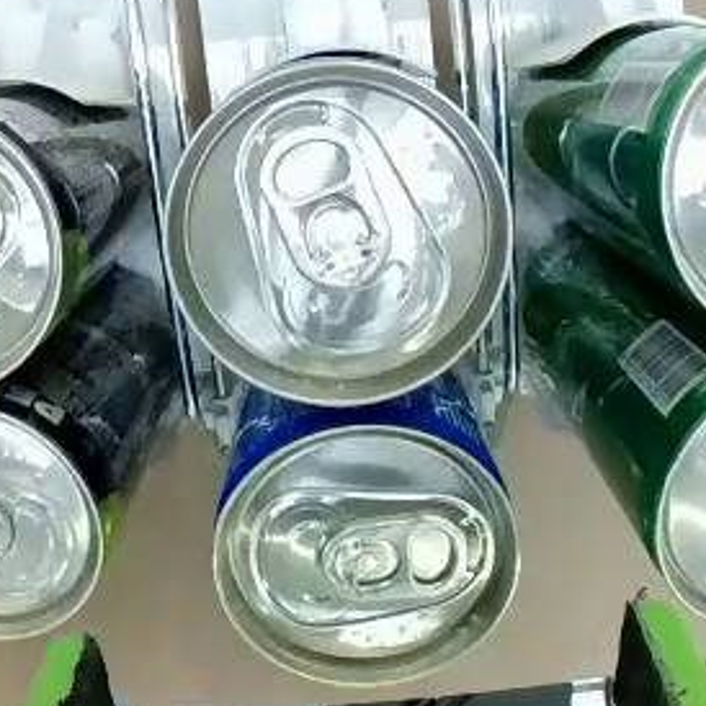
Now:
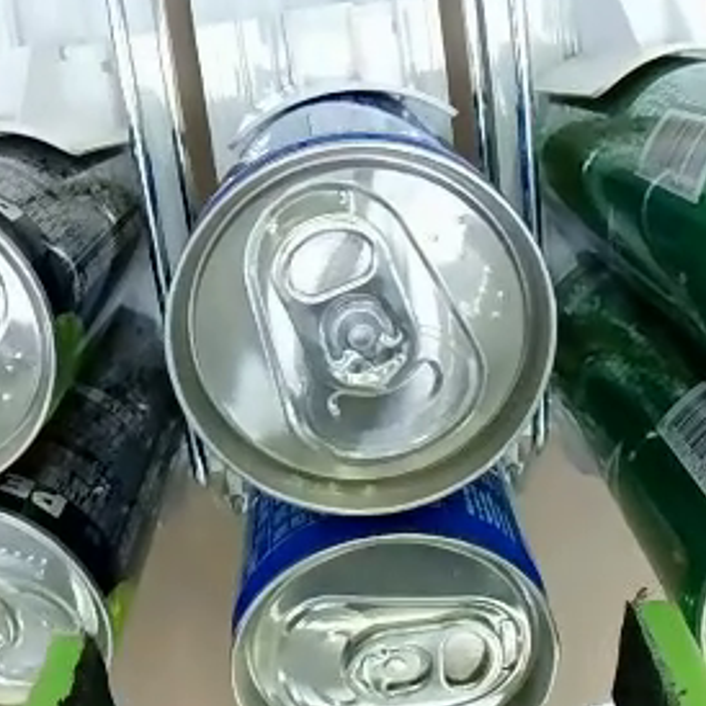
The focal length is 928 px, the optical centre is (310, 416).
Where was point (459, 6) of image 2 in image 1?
out of view
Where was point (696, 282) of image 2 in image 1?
[644, 205]
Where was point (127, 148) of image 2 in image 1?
[133, 109]
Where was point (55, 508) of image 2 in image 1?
[55, 417]
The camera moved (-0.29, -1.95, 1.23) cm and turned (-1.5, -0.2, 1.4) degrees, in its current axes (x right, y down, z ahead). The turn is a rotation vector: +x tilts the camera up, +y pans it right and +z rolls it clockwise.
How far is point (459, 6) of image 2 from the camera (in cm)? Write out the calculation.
In image 1: out of view, so can't triangulate
Estimated depth ≈ 22.9 cm
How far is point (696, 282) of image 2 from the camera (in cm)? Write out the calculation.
In image 1: (644, 205)
Lens distortion: too large to triangulate
Estimated depth ≈ 12.6 cm
